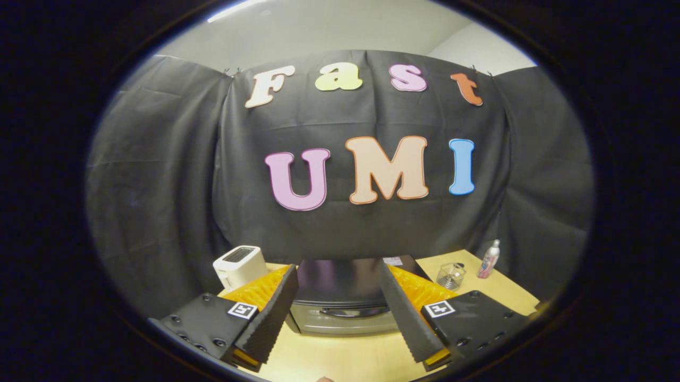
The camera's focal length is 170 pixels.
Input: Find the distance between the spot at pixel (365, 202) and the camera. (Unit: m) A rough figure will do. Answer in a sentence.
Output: Looking through the camera, the spot at pixel (365, 202) is about 0.73 m away.
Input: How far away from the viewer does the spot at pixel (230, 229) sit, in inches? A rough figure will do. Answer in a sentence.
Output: The depth of the spot at pixel (230, 229) is 30 in.
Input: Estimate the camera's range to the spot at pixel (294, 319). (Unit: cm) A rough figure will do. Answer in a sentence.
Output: The estimated depth of the spot at pixel (294, 319) from the camera is 28 cm.
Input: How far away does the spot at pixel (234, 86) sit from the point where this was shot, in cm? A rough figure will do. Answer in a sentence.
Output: In camera coordinates, the spot at pixel (234, 86) has a depth of 66 cm.
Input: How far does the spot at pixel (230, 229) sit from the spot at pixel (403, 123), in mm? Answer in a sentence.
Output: The straight-line distance between the spot at pixel (403, 123) and the spot at pixel (230, 229) is 1035 mm.
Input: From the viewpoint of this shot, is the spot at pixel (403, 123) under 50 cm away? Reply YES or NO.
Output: NO
